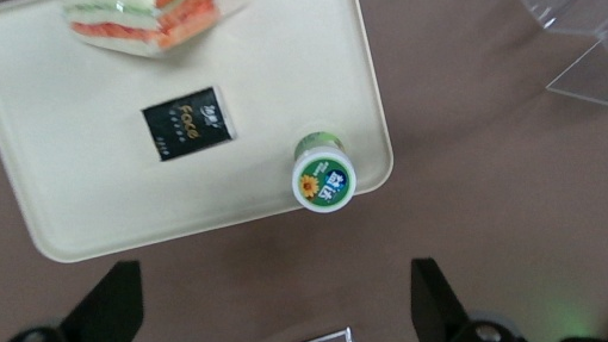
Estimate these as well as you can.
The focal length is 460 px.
To center on the gum at 323,175, the arm must translate right.
